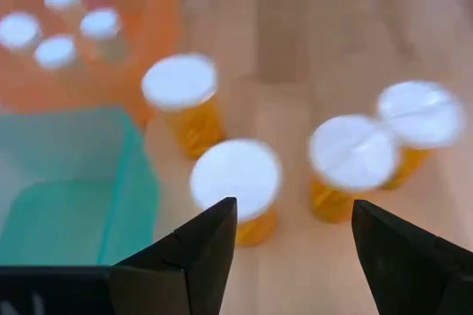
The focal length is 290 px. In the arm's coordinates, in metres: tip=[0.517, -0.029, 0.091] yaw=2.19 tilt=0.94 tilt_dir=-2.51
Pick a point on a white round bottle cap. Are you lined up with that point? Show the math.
White round bottle cap: at (236, 170)
Going straight down, the gripper lands at: (289, 272)
Gap right in the image ≈ -0.028 m
Gap up in the image ≈ 0.033 m
Image right, in the arm's axes = (cos(yaw), sin(yaw)) = (cos(2.19), sin(2.19)) = (-0.580, 0.814)
Image up, in the arm's axes = (-sin(yaw), cos(yaw)) = (-0.814, -0.580)
Move = gap right × image right + gap up × image up = -0.028 × (-0.580, 0.814) + 0.033 × (-0.814, -0.580) = (-0.011, -0.042) m
Target = tip + move = (0.517, -0.029) + (-0.011, -0.042) = (0.506, -0.071) m
Length of the move = √((-0.011)² + (-0.042)²) = 0.043 m
Lined up (within 0.02 m)? 0.043 ≥ 0.02, so no
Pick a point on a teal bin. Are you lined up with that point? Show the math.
Teal bin: at (71, 188)
Going straight down, the gripper lands at: (289, 272)
Gap right in the image ≈ -0.163 m
Gap up in the image ≈ 0.061 m
Image right, in the arm's axes = (cos(yaw), sin(yaw)) = (cos(2.19), sin(2.19)) = (-0.580, 0.814)
Image up, in the arm's axes = (-sin(yaw), cos(yaw)) = (-0.814, -0.580)
Move = gap right × image right + gap up × image up = -0.163 × (-0.580, 0.814) + 0.061 × (-0.814, -0.580) = (0.045, -0.168) m
Target = tip + move = (0.517, -0.029) + (0.045, -0.168) = (0.562, -0.197) m
Length of the move = √(0.045² + (-0.168)²) = 0.174 m
Lined up (within 0.02 m)? 0.174 ≥ 0.02, so no
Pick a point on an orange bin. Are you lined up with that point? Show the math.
Orange bin: at (20, 86)
Going straight down, the gripper lands at: (289, 272)
Gap right in the image ≈ -0.183 m
Gap up in the image ≈ 0.111 m
Image right, in the arm's axes = (cos(yaw), sin(yaw)) = (cos(2.19), sin(2.19)) = (-0.580, 0.814)
Image up, in the arm's axes = (-sin(yaw), cos(yaw)) = (-0.814, -0.580)
Move = gap right × image right + gap up × image up = -0.183 × (-0.580, 0.814) + 0.111 × (-0.814, -0.580) = (0.016, -0.213) m
Target = tip + move = (0.517, -0.029) + (0.016, -0.213) = (0.533, -0.242) m
Length of the move = √(0.016² + (-0.213)²) = 0.214 m
Lined up (within 0.02 m)? 0.214 ≥ 0.02, so no
